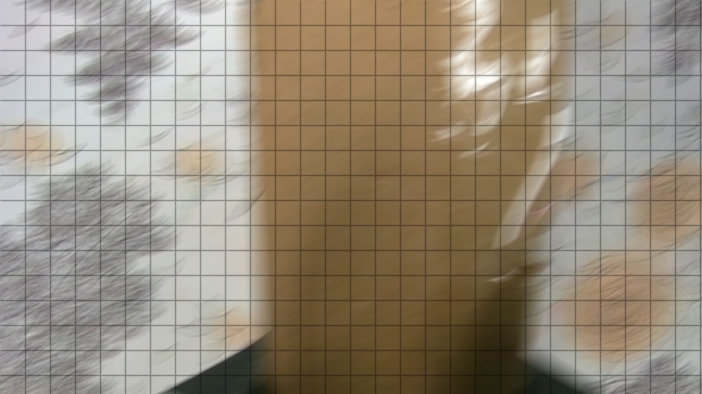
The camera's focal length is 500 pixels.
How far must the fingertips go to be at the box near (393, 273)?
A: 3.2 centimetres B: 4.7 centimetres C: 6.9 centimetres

C

